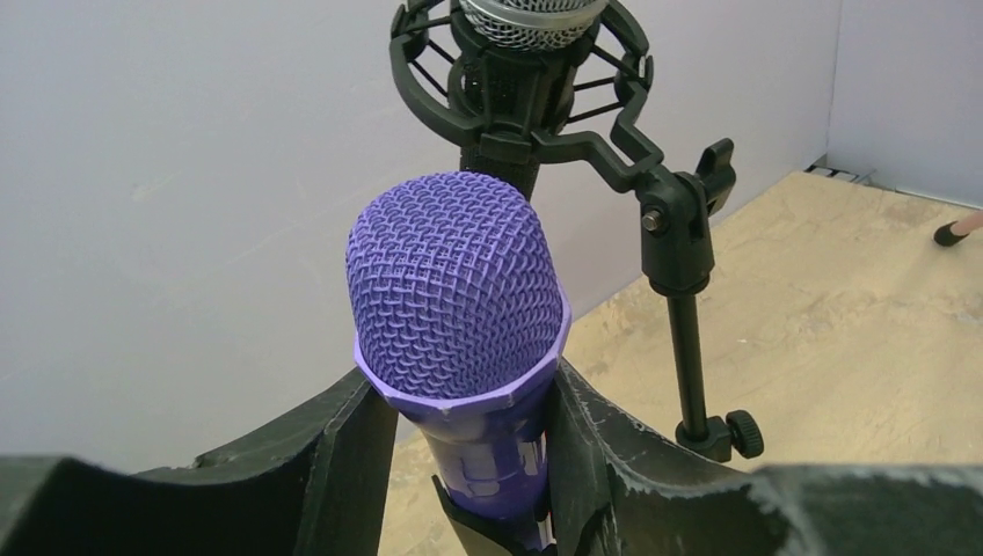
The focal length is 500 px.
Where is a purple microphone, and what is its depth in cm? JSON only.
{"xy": [459, 300], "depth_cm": 9.4}
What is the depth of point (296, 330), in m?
0.41
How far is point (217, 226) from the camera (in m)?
0.35
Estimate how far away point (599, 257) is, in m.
0.54
